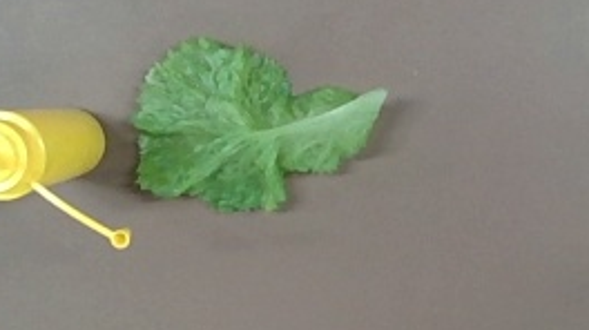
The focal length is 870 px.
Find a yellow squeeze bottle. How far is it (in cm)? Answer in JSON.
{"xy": [10, 152], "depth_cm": 44.2}
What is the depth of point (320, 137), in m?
0.567
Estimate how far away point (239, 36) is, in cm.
59.0
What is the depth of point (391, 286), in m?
0.607
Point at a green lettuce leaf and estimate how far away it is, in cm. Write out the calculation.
Position in the image: (224, 130)
Endpoints: (140, 106), (347, 157)
Span in pixels = sqrt((347 - 140)^2 + (157 - 106)^2) = 213 px
Physical span ≈ 14.4 cm
Distance from the camera = focal length * physical span / span in pixels = 870 * 14.4 / 213 = 58.8 cm
